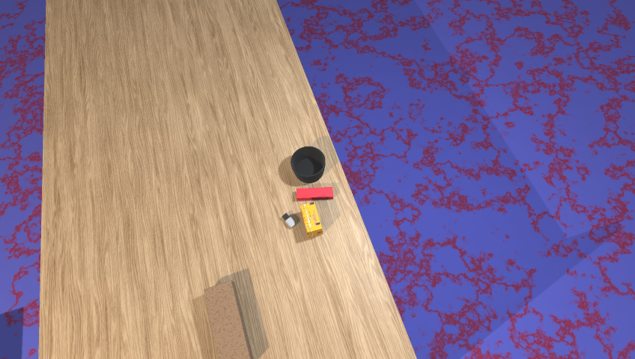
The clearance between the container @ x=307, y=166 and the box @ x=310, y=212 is 6.5 cm.
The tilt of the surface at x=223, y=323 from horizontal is 0°.
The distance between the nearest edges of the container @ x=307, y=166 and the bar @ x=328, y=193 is 1.8 cm.
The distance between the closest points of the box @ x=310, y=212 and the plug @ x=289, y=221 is 2.0 cm.
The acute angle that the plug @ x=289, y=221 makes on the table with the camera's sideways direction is 50°.
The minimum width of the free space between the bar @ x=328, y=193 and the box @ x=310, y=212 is 2.2 cm.
